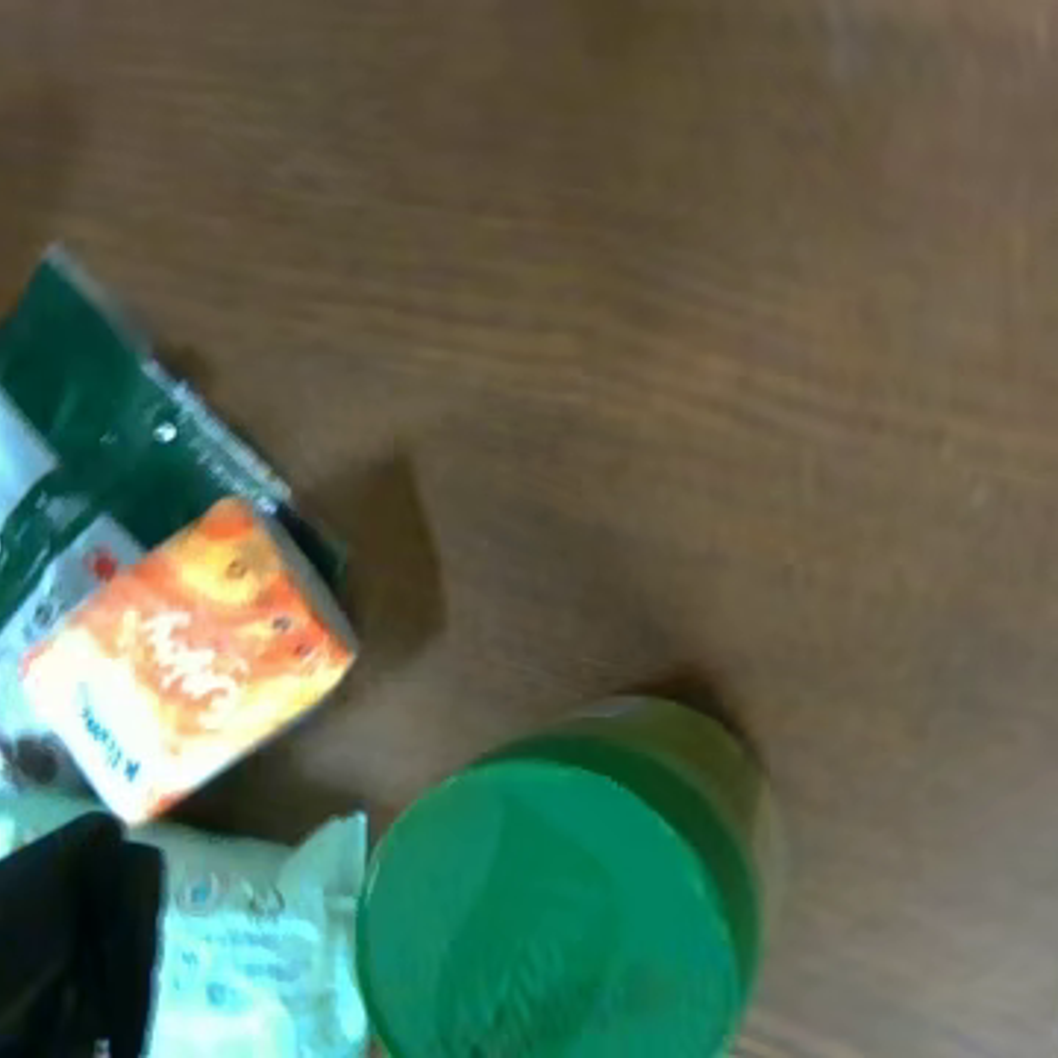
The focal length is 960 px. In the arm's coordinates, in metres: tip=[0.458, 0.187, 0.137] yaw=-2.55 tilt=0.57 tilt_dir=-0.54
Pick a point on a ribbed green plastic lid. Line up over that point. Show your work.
Ribbed green plastic lid: pixel (559, 900)
Spot straight below the gripper: (686, 763)
Gap right in the picture ≈ -0.018 m
Gap up in the picture ≈ -0.020 m
Picture right, in the arm's axes = (cos(yaw), sin(yaw)) = (cos(-2.55), sin(-2.55)) = (-0.830, -0.558)
Picture up, in the arm's axes = (-sin(yaw), cos(yaw)) = (0.558, -0.830)
Move = gap right × picture right + gap up × picture up = -0.018 × (-0.830, -0.558) + (-0.020) × (0.558, -0.830) = (0.004, 0.027) m
Goal = tip + move = (0.458, 0.187) + (0.004, 0.027) = (0.462, 0.214) m
Distance to move = √(0.004² + 0.027²) = 0.027 m
Lined up before the move (within 0.02 m)? 0.027 ≥ 0.02, so no
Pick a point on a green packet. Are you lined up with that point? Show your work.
Green packet: pixel (74, 456)
Spot straight below the gripper: (686, 763)
Gap right in the picture ≈ -0.189 m
Gap up in the picture ≈ 0.069 m
Picture right, in the arm's axes = (cos(yaw), sin(yaw)) = (cos(-2.55), sin(-2.55)) = (-0.830, -0.558)
Picture up, in the arm's axes = (-sin(yaw), cos(yaw)) = (0.558, -0.830)
Move = gap right × picture right + gap up × picture up = -0.189 × (-0.830, -0.558) + 0.069 × (0.558, -0.830) = (0.195, 0.048) m
Goal = tip + move = (0.458, 0.187) + (0.195, 0.048) = (0.653, 0.235) m
Distance to move = √(0.195² + 0.048²) = 0.201 m
Lined up (within 0.02 m)? 0.201 ≥ 0.02, so no
